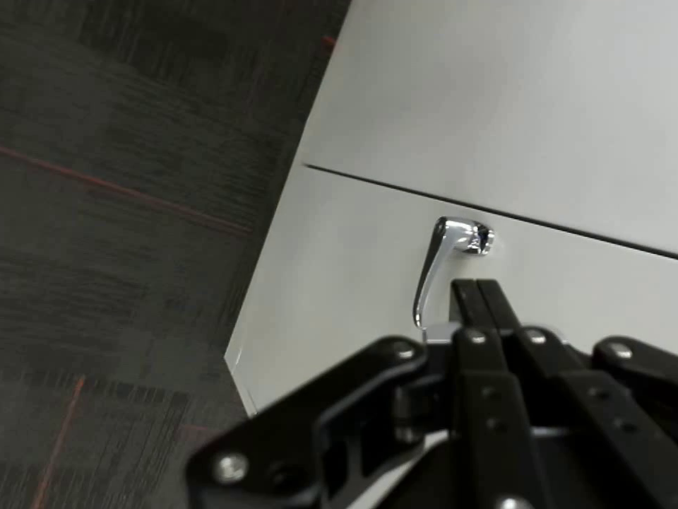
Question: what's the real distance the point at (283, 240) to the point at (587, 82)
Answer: About 731 millimetres, straight-line.

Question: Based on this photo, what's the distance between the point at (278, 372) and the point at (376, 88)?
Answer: About 481 millimetres apart.

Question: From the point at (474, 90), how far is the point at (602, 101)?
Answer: Roughly 186 millimetres.

